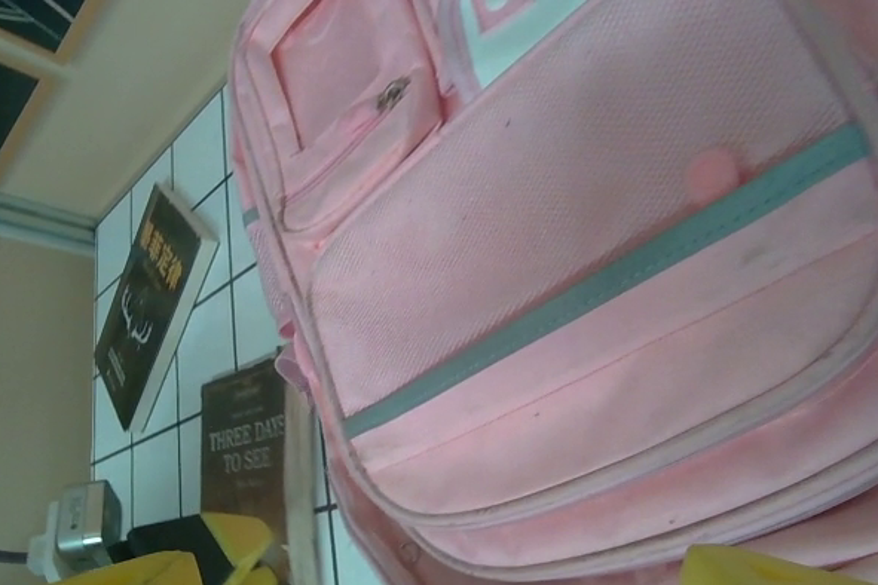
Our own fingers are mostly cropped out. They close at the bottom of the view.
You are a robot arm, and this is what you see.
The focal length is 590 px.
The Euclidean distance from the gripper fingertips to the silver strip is 4.7 inches.
